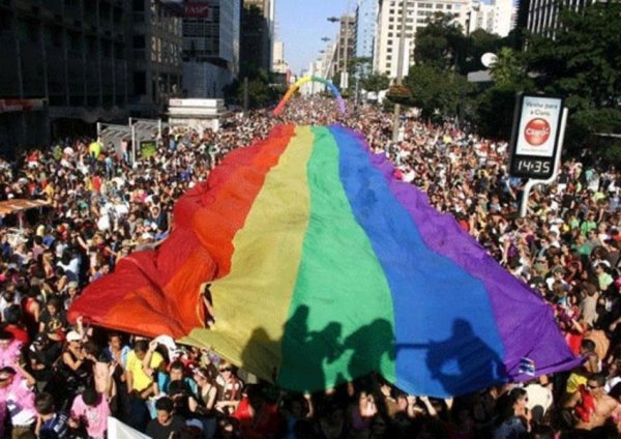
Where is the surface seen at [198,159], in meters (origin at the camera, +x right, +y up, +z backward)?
(-4.39, 2.33, -24.44)

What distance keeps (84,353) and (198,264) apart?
199cm

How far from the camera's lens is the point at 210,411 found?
6.06 meters

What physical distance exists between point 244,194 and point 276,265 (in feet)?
13.4

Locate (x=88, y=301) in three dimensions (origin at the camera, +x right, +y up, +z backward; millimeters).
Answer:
(-2557, -948, -7195)

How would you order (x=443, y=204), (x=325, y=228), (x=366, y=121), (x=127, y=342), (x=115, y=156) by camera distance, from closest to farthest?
(x=127, y=342) < (x=325, y=228) < (x=443, y=204) < (x=115, y=156) < (x=366, y=121)

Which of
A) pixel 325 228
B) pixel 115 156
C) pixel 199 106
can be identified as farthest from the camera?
pixel 199 106

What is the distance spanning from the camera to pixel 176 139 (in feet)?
110

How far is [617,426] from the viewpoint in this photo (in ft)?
19.2

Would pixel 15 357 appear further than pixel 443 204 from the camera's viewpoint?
No

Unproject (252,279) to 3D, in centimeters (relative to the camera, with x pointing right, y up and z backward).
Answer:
(-69, -70, -736)

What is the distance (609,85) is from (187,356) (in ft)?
81.6

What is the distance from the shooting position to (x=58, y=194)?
53.4 feet

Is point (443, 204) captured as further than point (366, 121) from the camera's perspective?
No

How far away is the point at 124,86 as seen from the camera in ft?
159

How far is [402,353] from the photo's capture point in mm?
6617

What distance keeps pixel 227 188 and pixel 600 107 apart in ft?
69.0

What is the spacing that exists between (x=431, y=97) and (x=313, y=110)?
2452 centimetres

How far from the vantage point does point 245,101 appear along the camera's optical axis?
75938 millimetres

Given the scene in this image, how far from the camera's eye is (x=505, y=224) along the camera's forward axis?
13680mm

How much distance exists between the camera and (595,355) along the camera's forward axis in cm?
725

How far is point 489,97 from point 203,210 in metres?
31.0

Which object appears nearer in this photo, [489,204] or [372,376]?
[372,376]
